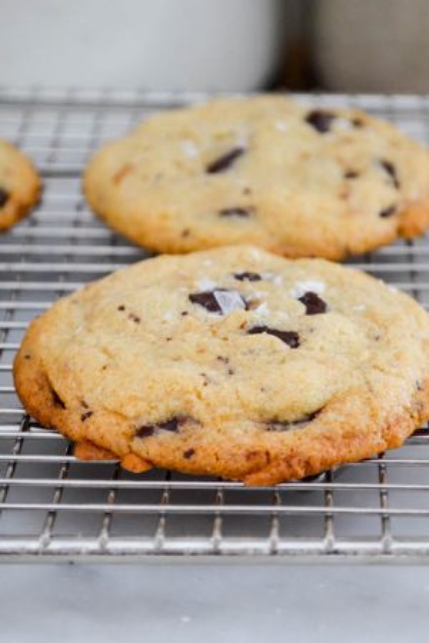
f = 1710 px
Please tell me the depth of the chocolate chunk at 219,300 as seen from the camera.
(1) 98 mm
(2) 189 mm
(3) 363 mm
3
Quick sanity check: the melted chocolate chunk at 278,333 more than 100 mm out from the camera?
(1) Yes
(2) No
1
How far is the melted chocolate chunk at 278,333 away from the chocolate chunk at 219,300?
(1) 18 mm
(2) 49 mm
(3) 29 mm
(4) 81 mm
1
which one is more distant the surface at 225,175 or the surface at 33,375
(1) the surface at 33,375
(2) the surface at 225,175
2
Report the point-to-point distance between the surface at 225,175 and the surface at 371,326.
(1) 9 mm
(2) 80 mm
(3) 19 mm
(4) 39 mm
2
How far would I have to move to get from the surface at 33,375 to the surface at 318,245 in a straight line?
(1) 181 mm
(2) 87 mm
2
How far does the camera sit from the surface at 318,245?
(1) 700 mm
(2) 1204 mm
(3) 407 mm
3
